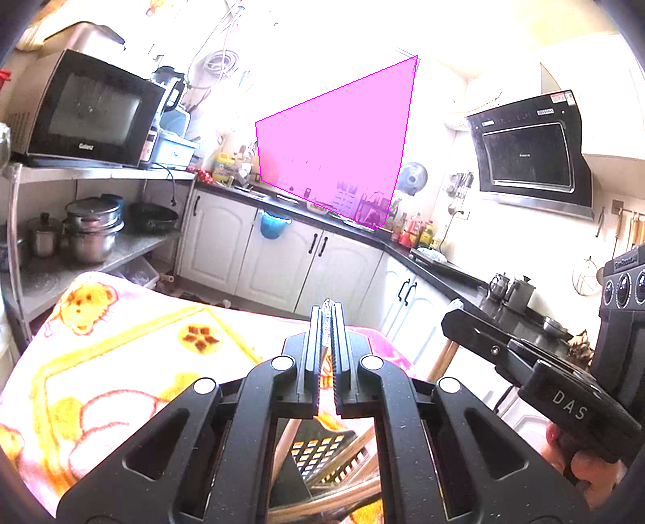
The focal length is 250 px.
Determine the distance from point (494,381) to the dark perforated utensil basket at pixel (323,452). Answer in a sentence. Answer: I get 0.62 m.
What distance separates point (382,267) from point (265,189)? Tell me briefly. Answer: Estimated: 1.06 m.
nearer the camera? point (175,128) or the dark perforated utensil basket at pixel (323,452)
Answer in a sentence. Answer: The dark perforated utensil basket at pixel (323,452) is in front.
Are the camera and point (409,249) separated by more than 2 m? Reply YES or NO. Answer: NO
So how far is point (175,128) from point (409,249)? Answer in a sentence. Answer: The distance is about 1.68 m.
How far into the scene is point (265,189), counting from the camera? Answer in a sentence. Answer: The depth is 1.86 m.
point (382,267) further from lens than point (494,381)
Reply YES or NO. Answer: YES
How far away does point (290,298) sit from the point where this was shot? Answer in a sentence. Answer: The camera is 1.57 m from point (290,298).
